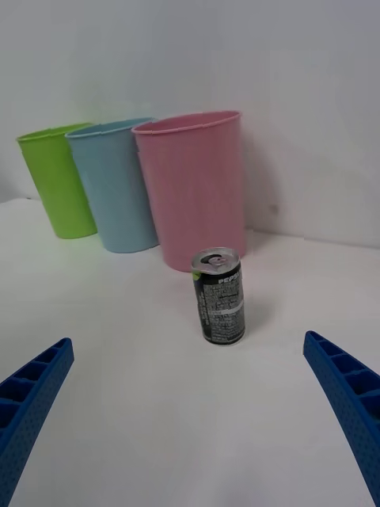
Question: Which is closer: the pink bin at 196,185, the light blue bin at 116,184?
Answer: The pink bin is closest.

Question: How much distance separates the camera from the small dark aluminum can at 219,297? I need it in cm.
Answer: Around 32.6 centimeters.

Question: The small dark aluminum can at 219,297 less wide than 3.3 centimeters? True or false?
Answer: False

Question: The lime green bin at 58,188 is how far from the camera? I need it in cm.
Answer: I'd say 64.0 centimeters.

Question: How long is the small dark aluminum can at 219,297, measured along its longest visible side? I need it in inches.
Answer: It comes to about 4.4 inches.

